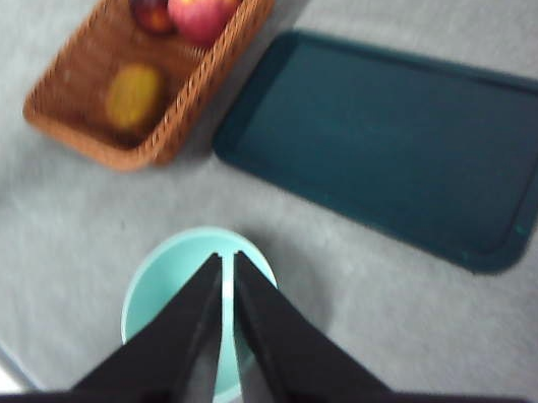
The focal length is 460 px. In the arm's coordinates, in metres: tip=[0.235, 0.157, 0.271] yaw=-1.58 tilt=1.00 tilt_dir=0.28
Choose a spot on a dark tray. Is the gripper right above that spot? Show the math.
Dark tray: pixel (379, 139)
Going straight down, the gripper lands at: (365, 381)
Gap right in the image ≈ 0.041 m
Gap up in the image ≈ 0.182 m
Image right, in the arm's axes = (cos(yaw), sin(yaw)) = (cos(-1.58), sin(-1.58)) = (-0.009, -1.000)
Image up, in the arm's axes = (-sin(yaw), cos(yaw)) = (1.000, -0.009)
Move = gap right × image right + gap up × image up = 0.041 × (-0.009, -1.000) + 0.182 × (1.000, -0.009) = (0.182, -0.043) m
Goal = tip + move = (0.235, 0.157) + (0.182, -0.043) = (0.417, 0.114) m
Distance to move = √(0.182² + (-0.043)²) = 0.187 m
Lined up (within 0.02 m)? 0.187 ≥ 0.02, so no
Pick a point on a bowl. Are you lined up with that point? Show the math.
Bowl: pixel (159, 271)
Going straight down, the gripper lands at: (365, 381)
Gap right in the image ≈ -0.139 m
Gap up in the image ≈ 0.077 m
Image right, in the arm's axes = (cos(yaw), sin(yaw)) = (cos(-1.58), sin(-1.58)) = (-0.009, -1.000)
Image up, in the arm's axes = (-sin(yaw), cos(yaw)) = (1.000, -0.009)
Move = gap right × image right + gap up × image up = -0.139 × (-0.009, -1.000) + 0.077 × (1.000, -0.009) = (0.078, 0.138) m
Goal = tip + move = (0.235, 0.157) + (0.078, 0.138) = (0.313, 0.295) m
Distance to move = √(0.078² + 0.138²) = 0.159 m
Lined up (within 0.02 m)? 0.159 ≥ 0.02, so no
